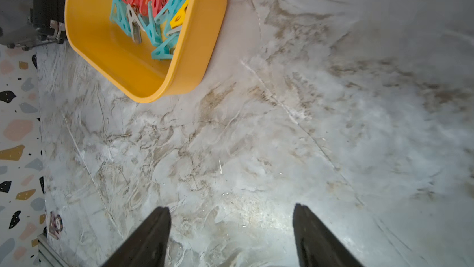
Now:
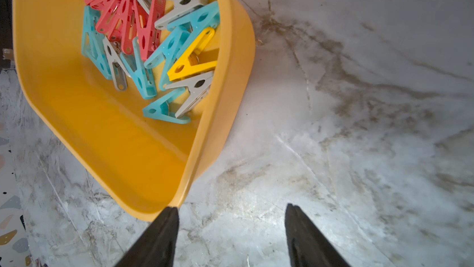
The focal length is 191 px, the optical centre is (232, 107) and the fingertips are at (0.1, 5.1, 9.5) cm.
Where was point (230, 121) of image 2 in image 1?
[208, 51]
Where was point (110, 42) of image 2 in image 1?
[132, 7]
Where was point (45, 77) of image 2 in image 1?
[84, 32]
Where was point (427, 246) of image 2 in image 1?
[328, 118]
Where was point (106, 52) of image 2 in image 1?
[128, 15]
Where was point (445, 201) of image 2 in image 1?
[336, 84]
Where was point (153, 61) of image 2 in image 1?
[160, 17]
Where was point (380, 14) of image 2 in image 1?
out of view
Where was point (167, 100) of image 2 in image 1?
[168, 43]
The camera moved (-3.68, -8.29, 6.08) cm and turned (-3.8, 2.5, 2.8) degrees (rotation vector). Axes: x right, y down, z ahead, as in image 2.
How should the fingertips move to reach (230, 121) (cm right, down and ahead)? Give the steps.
Match in image 1: (208, 51)
Lens distortion: small, but non-square pixels can throw off triangulation
Depth by eye ≈ 14.0 cm
Right of the camera = (x − centre x) × depth ÷ focal length = (230 − 232) × 14.0 ÷ 191 = -0.1 cm
Down from the camera = (y − centre y) × depth ÷ focal length = (121 − 107) × 14.0 ÷ 191 = 1.0 cm
From the fingertips = (right, down, depth) − fingertips = (-0.1, 1.0, 14.0) − (0.1, 5.1, 9.5) = (-0.2, -4.1, 4.5) cm
Would the fingertips close on that exact spot? no
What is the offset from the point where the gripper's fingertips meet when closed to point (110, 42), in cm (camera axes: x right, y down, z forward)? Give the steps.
Match in image 1: (132, 7)
Lens distortion: small, but non-square pixels can throw off triangulation
Depth by eye ≈ 20.1 cm
Right of the camera ≈ -12.9 cm
Down from the camera ≈ -6.4 cm
From the fingertips = (right, down, depth) − fingertips = (-12.9, -6.4, 20.1) − (0.1, 5.1, 9.5) = (-13.0, -11.5, 10.6) cm
Would the fingertips close on that exact spot? no
